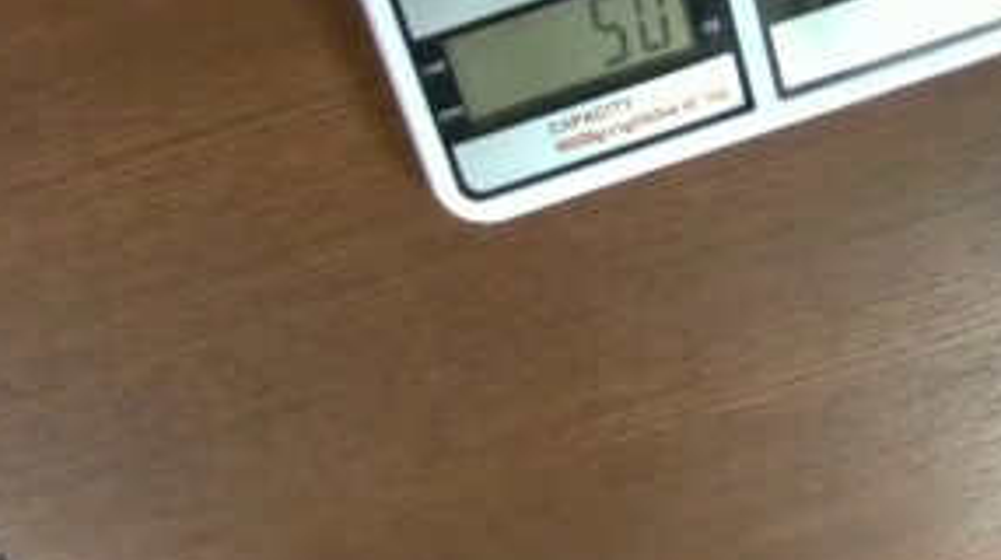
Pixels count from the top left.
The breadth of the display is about 0.019 m.
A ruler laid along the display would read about 0.052 m.
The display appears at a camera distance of 0.244 m.
